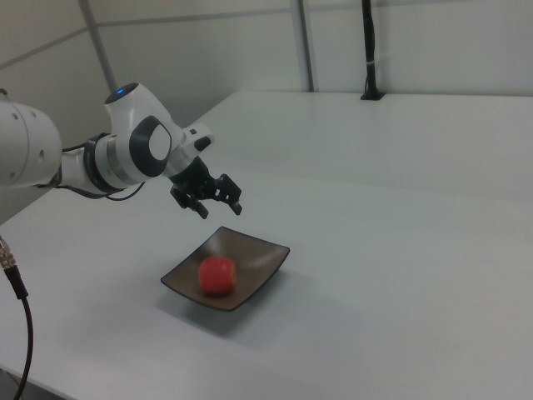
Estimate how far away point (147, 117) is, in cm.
87.5
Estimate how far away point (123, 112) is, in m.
0.857
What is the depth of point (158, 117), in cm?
90.3
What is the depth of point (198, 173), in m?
0.994
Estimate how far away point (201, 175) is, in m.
1.001
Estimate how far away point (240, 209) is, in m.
1.065
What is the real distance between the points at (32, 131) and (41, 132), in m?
0.013
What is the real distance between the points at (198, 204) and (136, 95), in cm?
31.2
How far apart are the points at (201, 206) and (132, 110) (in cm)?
31.4
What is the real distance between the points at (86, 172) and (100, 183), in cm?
2.9
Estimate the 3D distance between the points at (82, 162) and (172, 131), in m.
0.171
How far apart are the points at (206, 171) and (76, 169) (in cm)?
25.6
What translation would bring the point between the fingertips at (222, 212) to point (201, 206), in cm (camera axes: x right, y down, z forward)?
-4.8, -1.4, 0.9
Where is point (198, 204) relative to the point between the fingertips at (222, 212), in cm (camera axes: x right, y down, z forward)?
-5.3, -1.8, 0.3
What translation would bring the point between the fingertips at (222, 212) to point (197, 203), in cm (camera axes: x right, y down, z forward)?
-5.5, -2.0, 0.2
